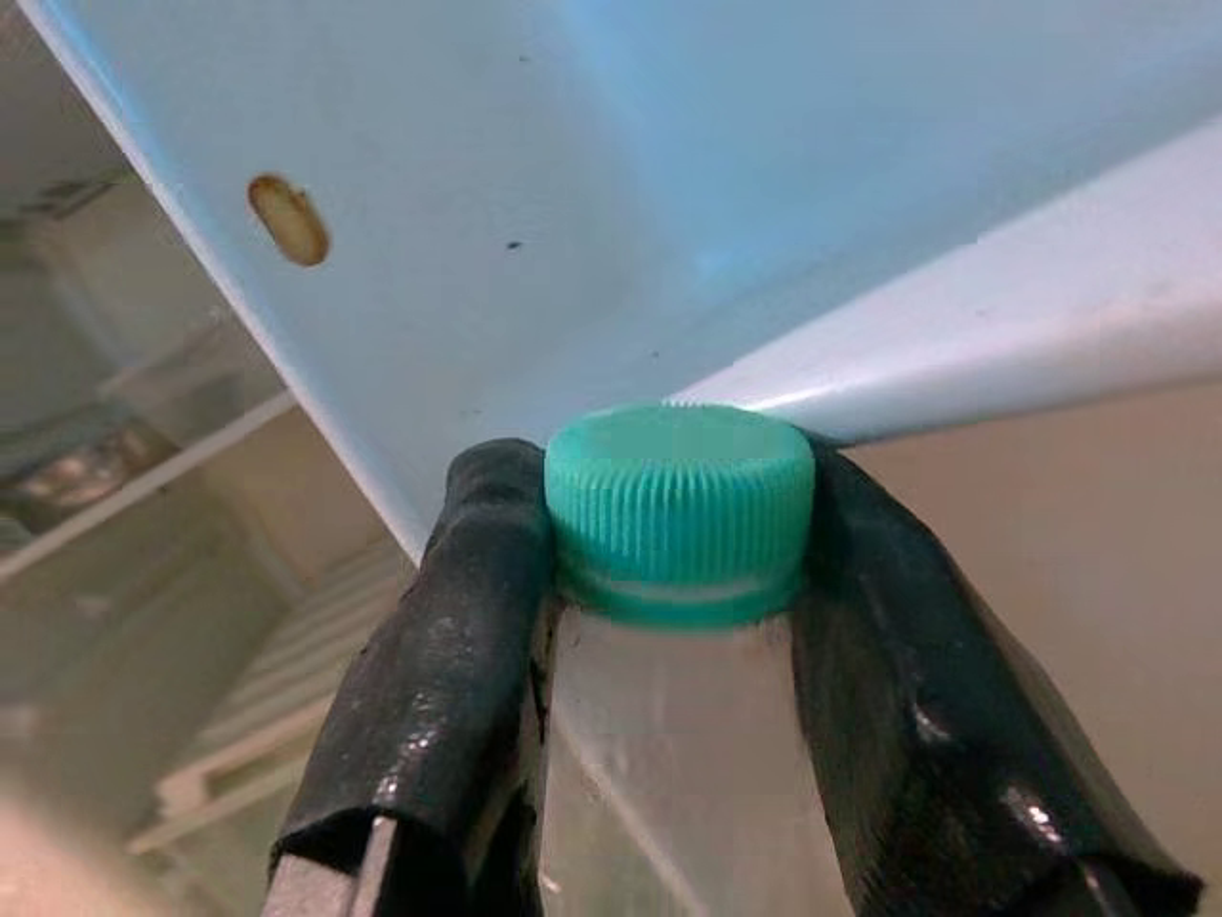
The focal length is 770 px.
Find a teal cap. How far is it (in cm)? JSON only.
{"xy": [682, 493], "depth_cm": 7.3}
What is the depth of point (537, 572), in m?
0.070
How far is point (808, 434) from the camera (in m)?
0.084
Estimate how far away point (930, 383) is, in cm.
7.3
